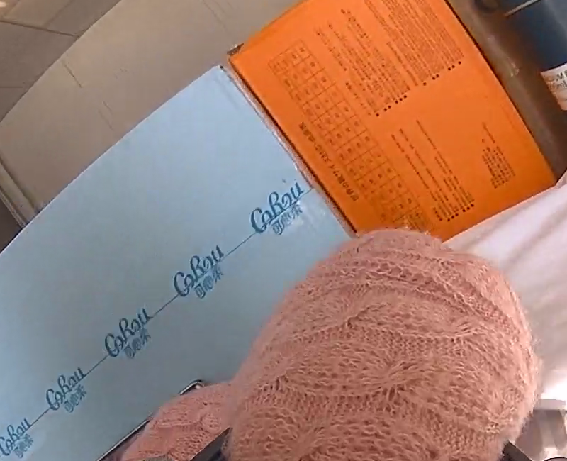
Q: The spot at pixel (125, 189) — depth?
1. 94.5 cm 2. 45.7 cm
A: 2. 45.7 cm
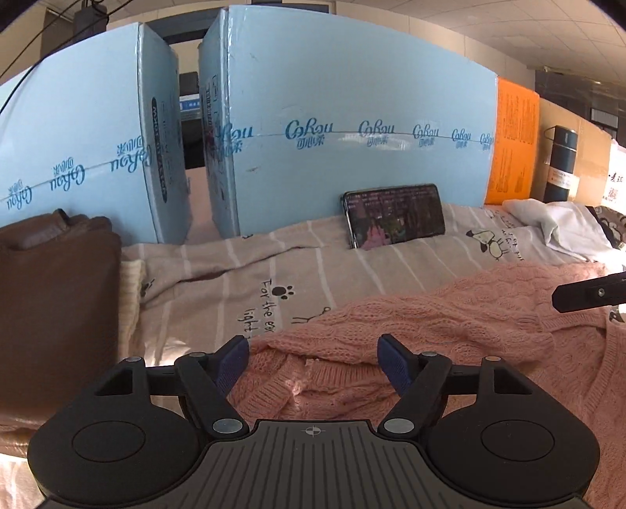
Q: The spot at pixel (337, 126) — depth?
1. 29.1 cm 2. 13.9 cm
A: 1. 29.1 cm
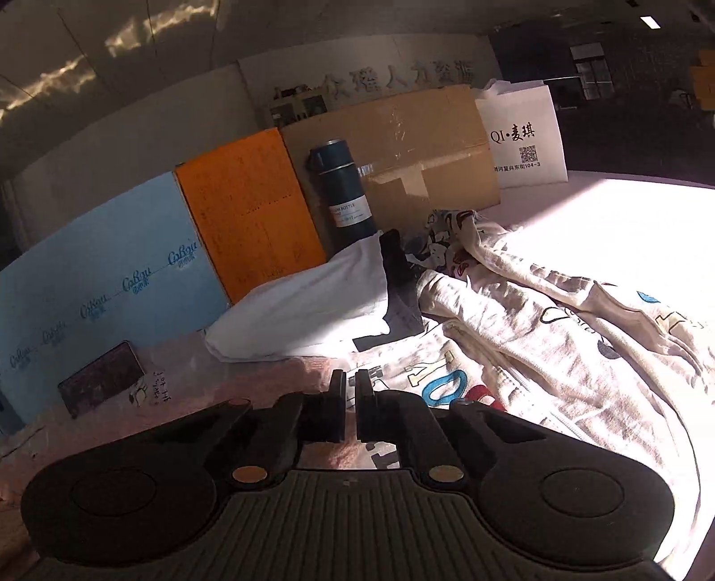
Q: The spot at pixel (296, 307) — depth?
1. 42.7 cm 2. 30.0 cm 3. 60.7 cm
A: 1. 42.7 cm
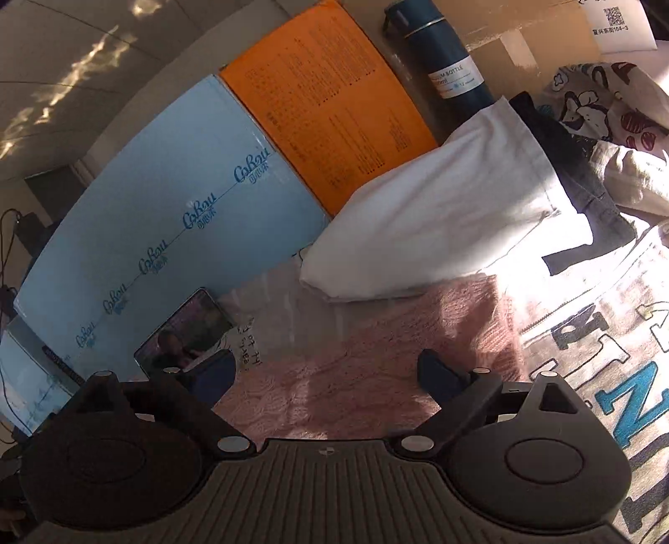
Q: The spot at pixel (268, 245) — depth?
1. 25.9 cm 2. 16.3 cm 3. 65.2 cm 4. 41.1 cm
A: 4. 41.1 cm
